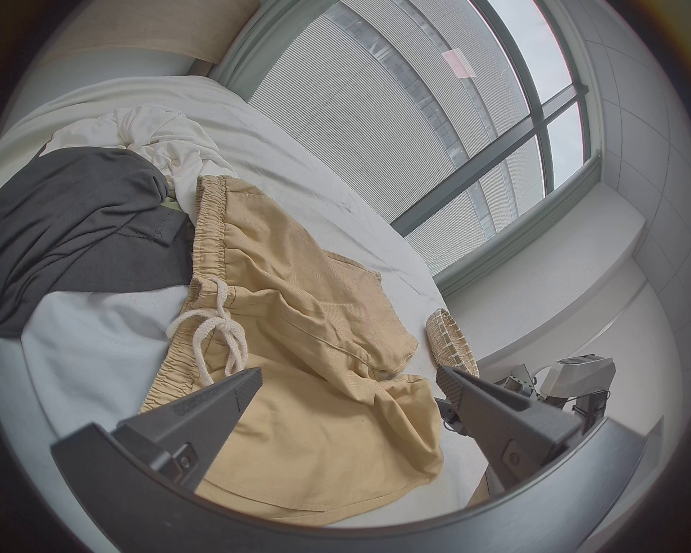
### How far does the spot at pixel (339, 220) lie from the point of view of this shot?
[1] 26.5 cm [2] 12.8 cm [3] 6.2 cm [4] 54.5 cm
4

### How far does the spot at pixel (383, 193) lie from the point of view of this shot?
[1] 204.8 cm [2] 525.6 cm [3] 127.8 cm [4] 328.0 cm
3

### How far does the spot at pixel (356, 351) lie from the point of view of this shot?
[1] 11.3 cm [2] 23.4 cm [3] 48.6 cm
2

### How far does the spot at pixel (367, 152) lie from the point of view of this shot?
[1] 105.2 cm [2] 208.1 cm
1

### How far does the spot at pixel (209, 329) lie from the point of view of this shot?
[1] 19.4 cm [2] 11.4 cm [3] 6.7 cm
2

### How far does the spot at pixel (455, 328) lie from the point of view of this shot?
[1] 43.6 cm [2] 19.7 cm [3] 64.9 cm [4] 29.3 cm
3

